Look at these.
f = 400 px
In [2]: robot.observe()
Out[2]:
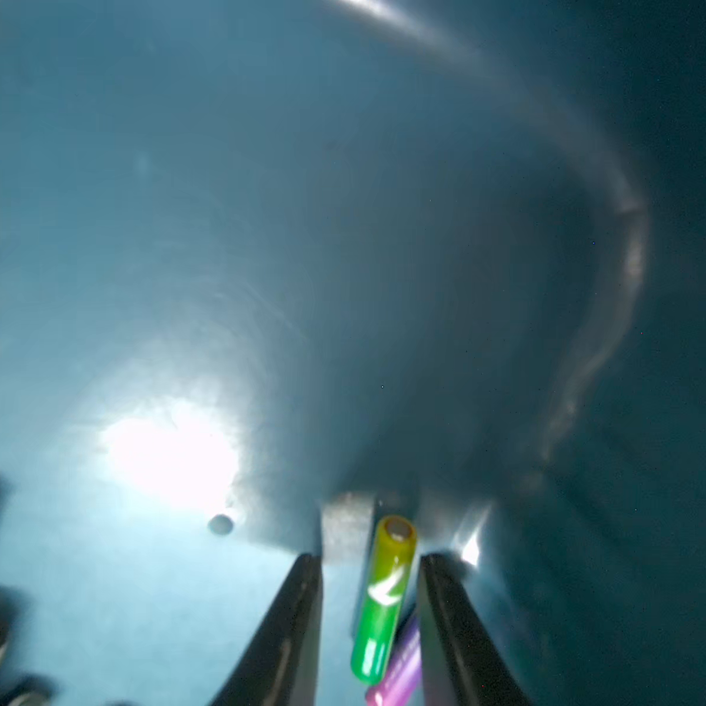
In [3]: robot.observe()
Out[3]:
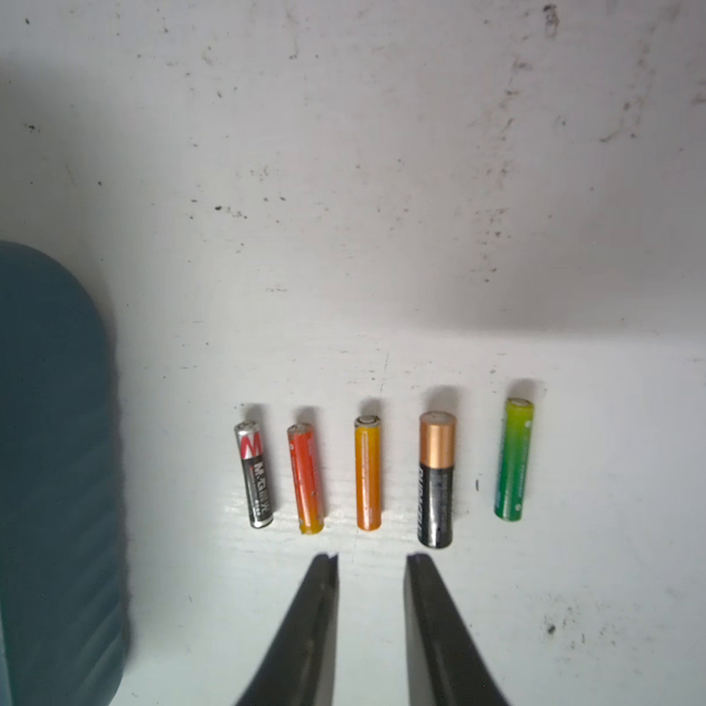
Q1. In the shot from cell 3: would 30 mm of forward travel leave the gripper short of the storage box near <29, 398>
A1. yep

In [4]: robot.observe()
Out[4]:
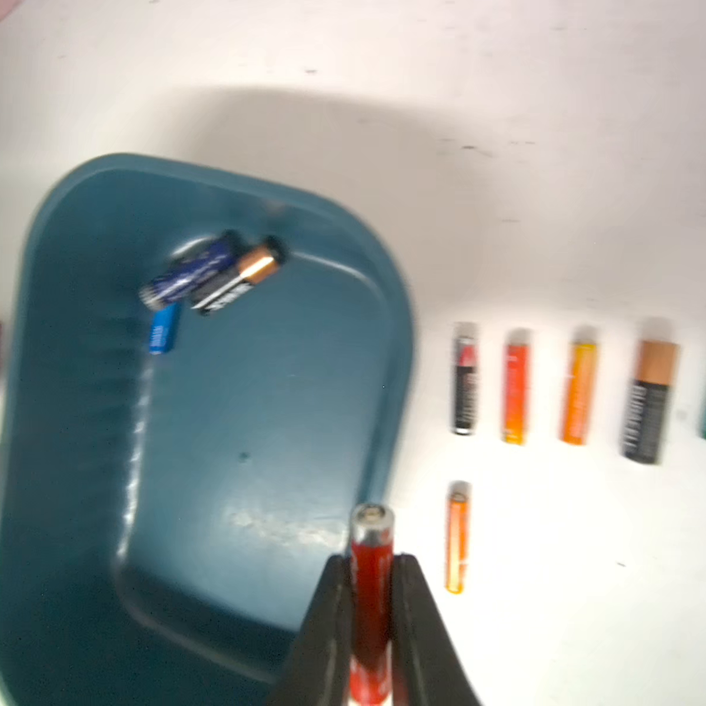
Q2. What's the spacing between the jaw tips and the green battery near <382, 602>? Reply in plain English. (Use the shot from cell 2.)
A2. Around 9 mm, I'd say.

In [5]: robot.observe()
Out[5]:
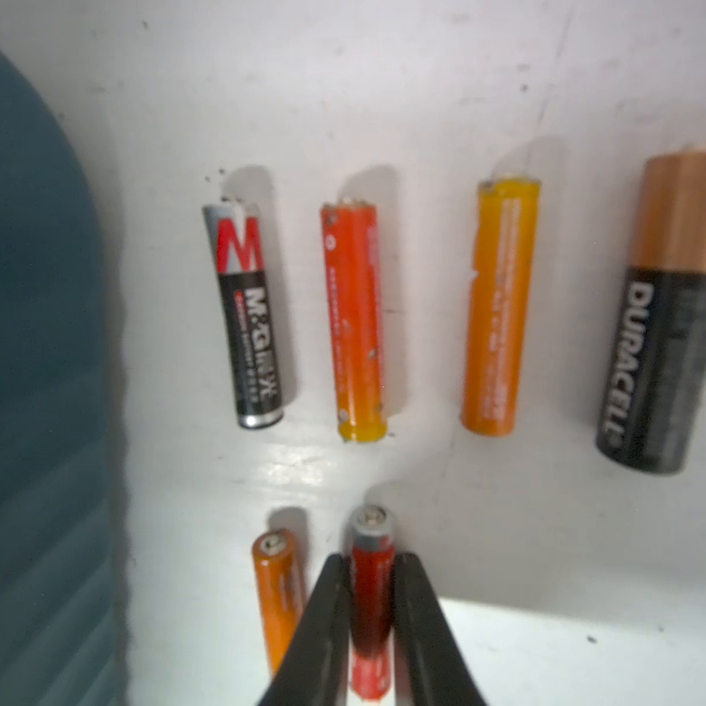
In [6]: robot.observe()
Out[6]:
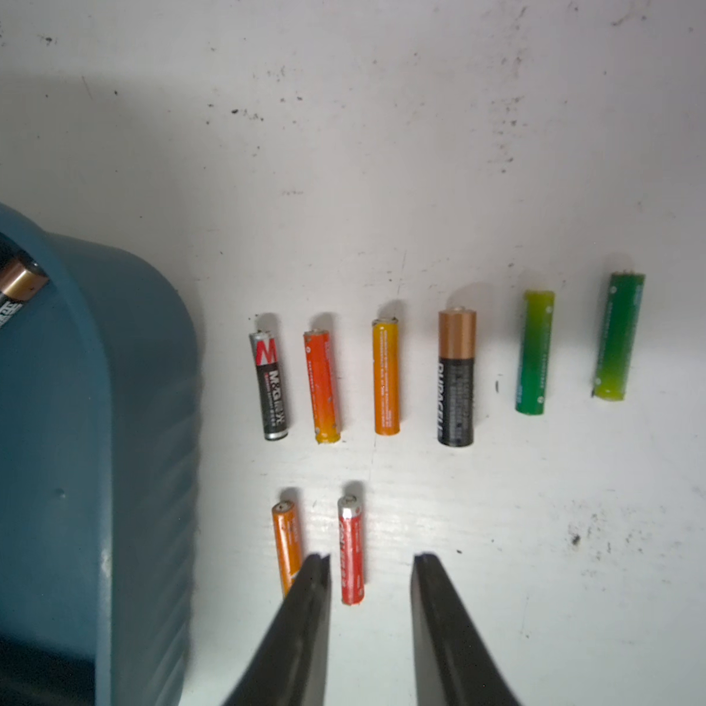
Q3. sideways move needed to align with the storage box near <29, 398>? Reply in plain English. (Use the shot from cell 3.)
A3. Maybe 109 mm to the left.

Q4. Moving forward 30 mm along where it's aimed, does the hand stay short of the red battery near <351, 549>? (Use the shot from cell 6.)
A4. yep

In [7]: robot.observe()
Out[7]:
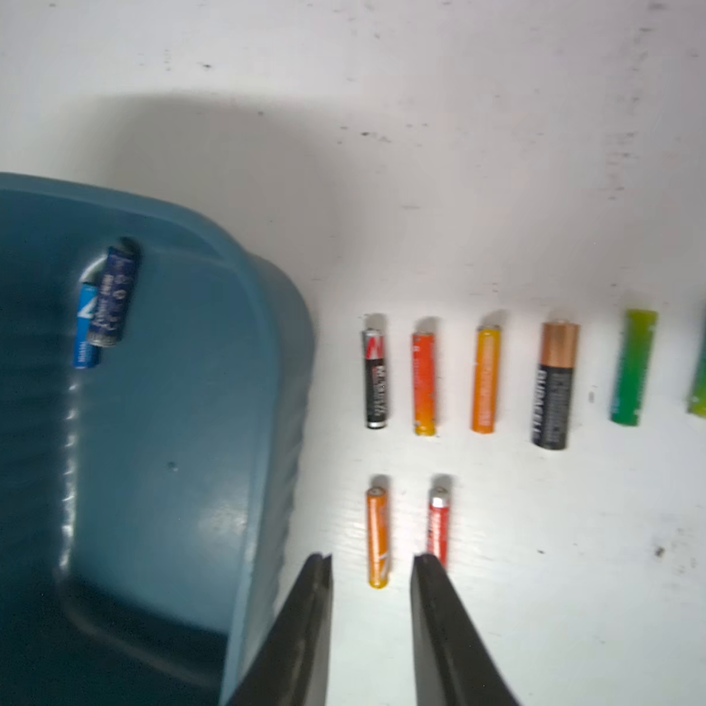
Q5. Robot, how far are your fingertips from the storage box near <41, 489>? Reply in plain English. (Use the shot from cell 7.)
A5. Estimated at 220 mm.

